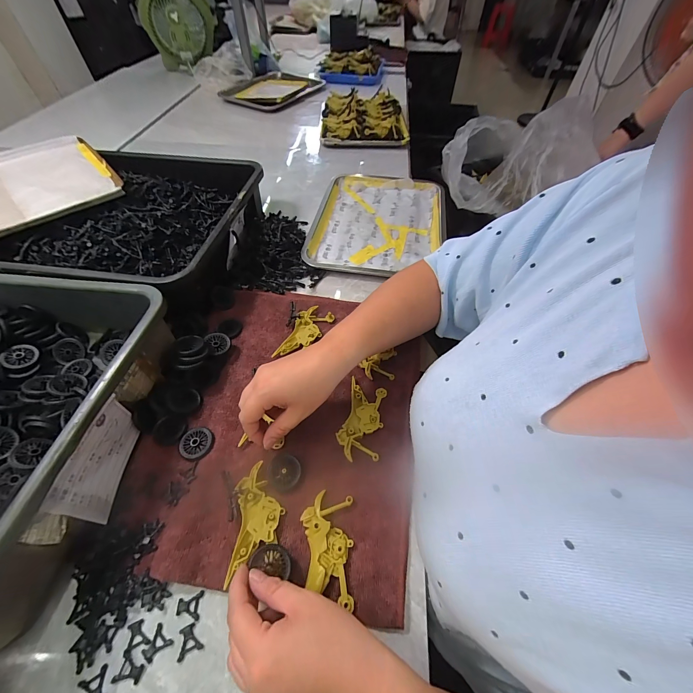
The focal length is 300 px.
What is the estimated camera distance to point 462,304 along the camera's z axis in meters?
0.356

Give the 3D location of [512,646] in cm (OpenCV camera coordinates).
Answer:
(10.1, 18.3, 18.5)

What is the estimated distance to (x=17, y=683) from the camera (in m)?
0.245

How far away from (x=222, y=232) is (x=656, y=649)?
562mm

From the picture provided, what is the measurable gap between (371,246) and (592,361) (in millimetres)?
467

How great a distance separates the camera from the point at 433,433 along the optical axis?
10.65 inches

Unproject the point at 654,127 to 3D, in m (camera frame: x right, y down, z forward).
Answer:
(0.903, -0.641, 0.889)

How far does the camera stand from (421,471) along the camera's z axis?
27.0 cm

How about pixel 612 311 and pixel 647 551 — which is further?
pixel 612 311

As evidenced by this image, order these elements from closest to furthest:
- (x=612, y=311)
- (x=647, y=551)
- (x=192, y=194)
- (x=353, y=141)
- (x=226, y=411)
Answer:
(x=647, y=551), (x=612, y=311), (x=226, y=411), (x=192, y=194), (x=353, y=141)

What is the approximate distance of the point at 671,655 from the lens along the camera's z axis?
0.126m

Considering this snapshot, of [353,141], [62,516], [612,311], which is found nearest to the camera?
[612,311]

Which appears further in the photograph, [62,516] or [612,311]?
[62,516]

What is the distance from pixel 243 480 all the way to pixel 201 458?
0.198 ft

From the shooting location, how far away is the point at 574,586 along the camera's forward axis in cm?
15.8

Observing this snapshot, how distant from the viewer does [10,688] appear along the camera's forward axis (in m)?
0.243

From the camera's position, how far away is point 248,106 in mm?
1067

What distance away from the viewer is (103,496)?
0.297 meters

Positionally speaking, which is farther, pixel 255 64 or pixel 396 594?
pixel 255 64

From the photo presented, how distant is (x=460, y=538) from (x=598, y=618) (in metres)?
0.080

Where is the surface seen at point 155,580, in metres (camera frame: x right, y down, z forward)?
(-0.173, 0.213, 0.276)

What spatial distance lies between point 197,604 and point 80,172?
0.743 meters
